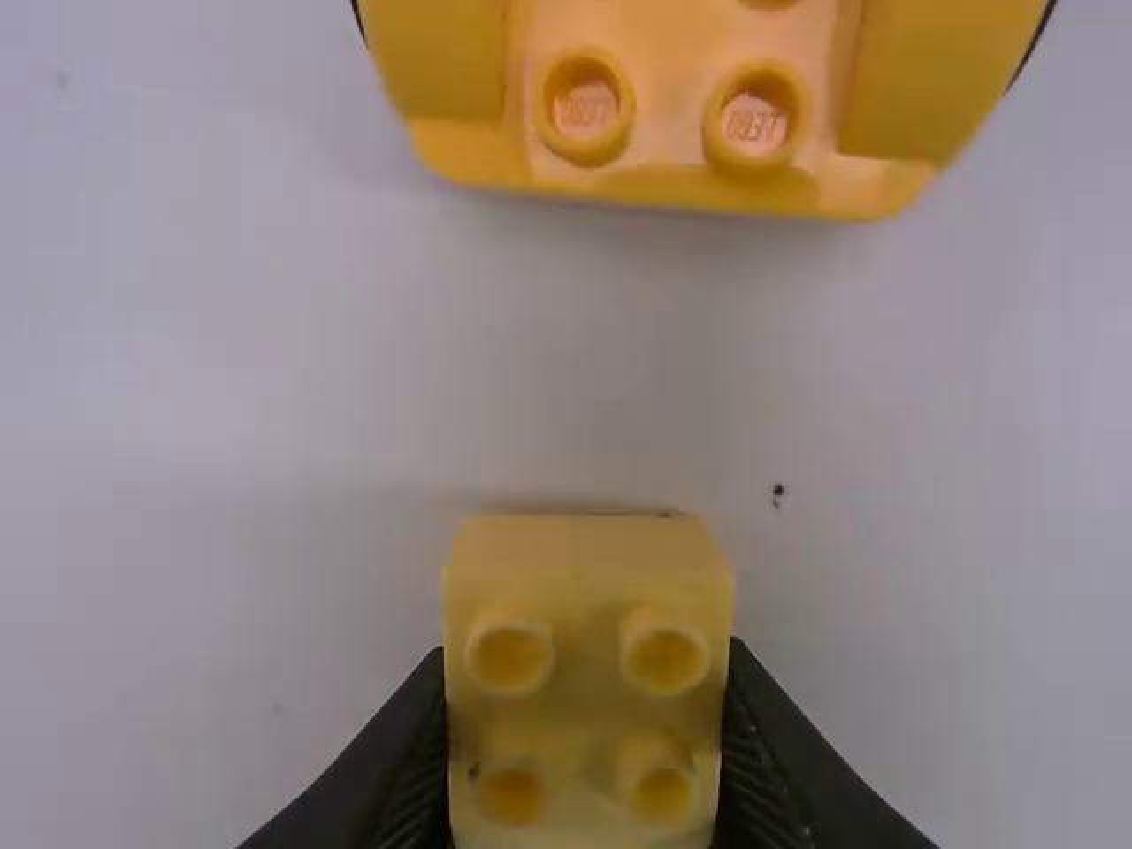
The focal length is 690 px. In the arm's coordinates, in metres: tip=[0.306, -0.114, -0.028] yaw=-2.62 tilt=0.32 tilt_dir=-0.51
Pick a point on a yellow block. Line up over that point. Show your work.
Yellow block: at (584, 568)
Spot straight below the gripper: (584, 681)
Offset right in the image ≈ 0.003 m
Offset up in the image ≈ 0.023 m
Image right, in the arm's axes = (cos(yaw), sin(yaw)) = (cos(-2.62), sin(-2.62)) = (-0.867, -0.498)
Image up, in the arm's axes = (-sin(yaw), cos(yaw)) = (0.498, -0.867)
Move = offset right · image right + offset up · image up = 0.003 · (-0.867, -0.498) + 0.023 · (0.498, -0.867) = (0.009, -0.021) m
Goal = tip + move = (0.306, -0.114) + (0.009, -0.021) = (0.315, -0.135) m
Distance to move = √(0.009² + (-0.021)²) = 0.023 m
Lined up before the move (within 0.02 m)? 0.023 ≥ 0.02, so no
